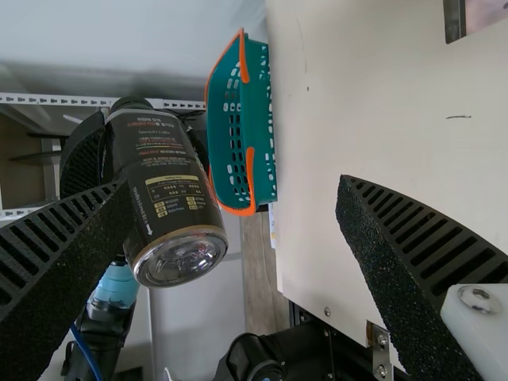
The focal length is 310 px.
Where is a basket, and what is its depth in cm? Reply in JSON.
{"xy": [259, 119], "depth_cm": 60.0}
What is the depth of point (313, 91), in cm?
48.9
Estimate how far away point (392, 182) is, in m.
0.362
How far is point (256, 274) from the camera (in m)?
2.787
